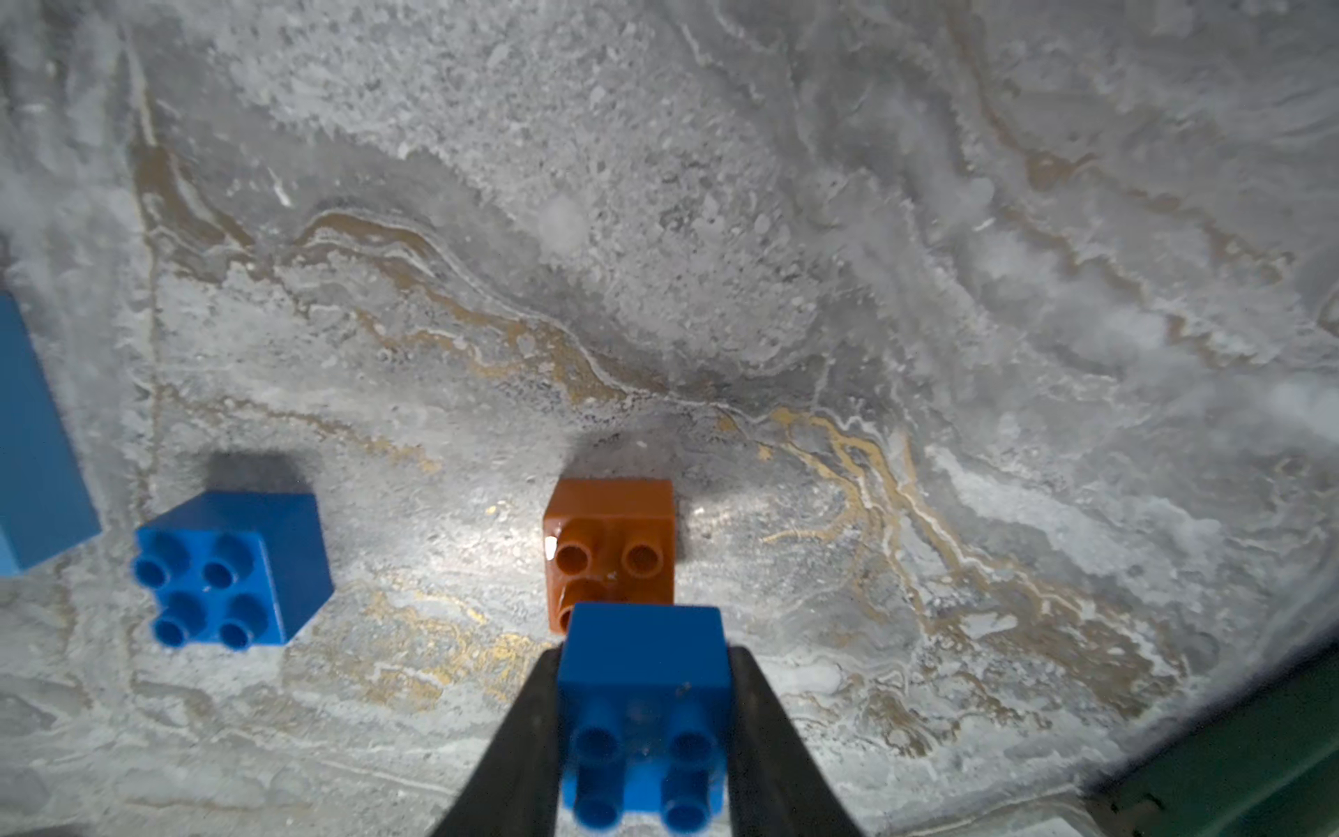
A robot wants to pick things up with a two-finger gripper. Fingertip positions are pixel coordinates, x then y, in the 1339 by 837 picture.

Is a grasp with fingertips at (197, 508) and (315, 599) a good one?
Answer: No

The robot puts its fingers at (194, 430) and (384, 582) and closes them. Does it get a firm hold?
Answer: No

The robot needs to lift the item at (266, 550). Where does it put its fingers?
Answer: [[160, 480], [347, 623]]

